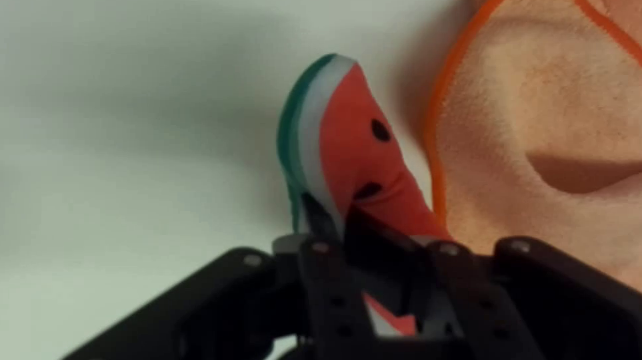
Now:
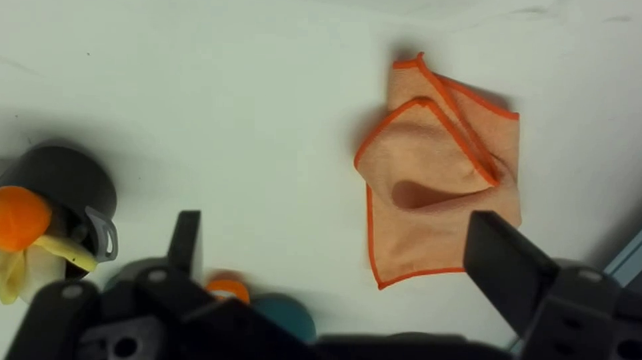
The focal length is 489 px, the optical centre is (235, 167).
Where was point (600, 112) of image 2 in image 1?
out of view
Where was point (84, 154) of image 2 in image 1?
out of view
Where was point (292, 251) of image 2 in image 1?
out of view
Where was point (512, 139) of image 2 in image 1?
out of view
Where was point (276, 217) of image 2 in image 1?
hidden
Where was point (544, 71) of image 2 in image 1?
out of view
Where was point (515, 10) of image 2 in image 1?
out of view
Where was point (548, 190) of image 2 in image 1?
out of view
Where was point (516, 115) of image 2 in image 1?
out of view
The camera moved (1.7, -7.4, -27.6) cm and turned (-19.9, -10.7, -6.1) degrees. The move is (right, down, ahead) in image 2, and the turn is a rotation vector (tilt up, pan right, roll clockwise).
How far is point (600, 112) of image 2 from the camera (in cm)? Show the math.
In image 1: out of view, so can't triangulate
Depth ≈ 43.7 cm
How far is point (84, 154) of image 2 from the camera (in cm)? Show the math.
In image 1: out of view, so can't triangulate
Depth ≈ 48.5 cm
